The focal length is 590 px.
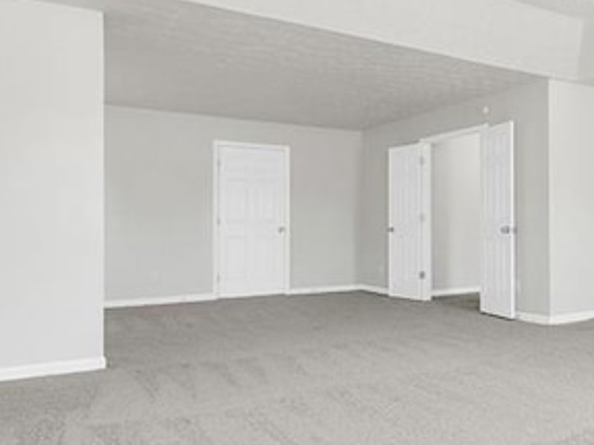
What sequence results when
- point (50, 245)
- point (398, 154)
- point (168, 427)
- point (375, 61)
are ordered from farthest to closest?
1. point (398, 154)
2. point (375, 61)
3. point (50, 245)
4. point (168, 427)

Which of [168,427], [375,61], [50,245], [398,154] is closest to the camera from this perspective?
[168,427]

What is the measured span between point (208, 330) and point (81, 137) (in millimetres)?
2339

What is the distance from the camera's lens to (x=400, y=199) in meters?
7.85

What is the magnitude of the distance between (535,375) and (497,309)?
2500mm

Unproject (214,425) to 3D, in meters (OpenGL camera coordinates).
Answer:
(-0.39, -1.03, -3.14)

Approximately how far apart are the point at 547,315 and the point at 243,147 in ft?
15.7

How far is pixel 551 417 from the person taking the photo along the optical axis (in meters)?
2.92

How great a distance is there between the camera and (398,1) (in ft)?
14.8

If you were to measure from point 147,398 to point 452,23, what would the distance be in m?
3.58

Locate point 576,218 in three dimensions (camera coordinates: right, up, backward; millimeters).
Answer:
(2917, 46, -5708)

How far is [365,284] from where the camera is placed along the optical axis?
8.94 metres

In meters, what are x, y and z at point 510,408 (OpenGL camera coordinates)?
(1.19, -1.04, -3.11)

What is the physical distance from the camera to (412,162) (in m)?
7.61

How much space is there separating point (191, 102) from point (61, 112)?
10.4ft

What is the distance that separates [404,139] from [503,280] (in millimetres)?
2660

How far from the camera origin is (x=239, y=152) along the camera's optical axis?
28.0ft

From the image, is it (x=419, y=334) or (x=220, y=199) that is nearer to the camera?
(x=419, y=334)

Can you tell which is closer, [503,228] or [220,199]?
[503,228]

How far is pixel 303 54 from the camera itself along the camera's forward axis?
17.0ft

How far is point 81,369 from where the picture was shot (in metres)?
4.46

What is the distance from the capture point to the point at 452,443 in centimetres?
265

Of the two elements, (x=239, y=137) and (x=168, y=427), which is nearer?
(x=168, y=427)
